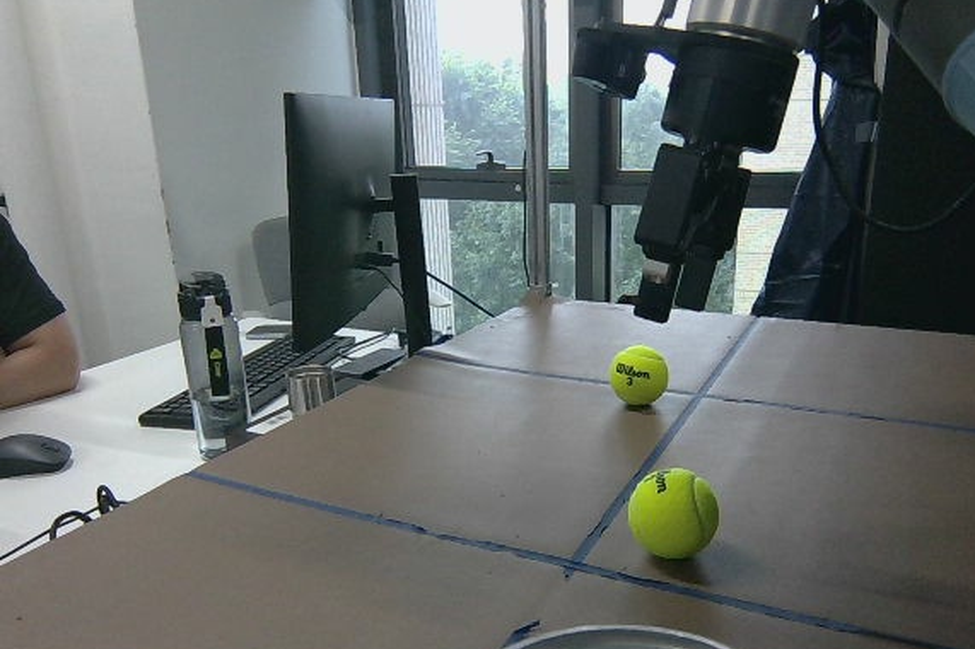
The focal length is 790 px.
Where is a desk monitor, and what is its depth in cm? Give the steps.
Location: (347, 219)
Edge pixels: (353, 97), (361, 312)
Size in pixels = sqrt((361 - 353)^2 + (312 - 97)^2) = 215 px
Physical size: about 31.1 cm
Depth = focal length * physical size / size in pixels = 790 * 31.1 / 215 = 114.3 cm
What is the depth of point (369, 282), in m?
1.246
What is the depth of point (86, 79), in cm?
213.2
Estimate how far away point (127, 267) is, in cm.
227.7
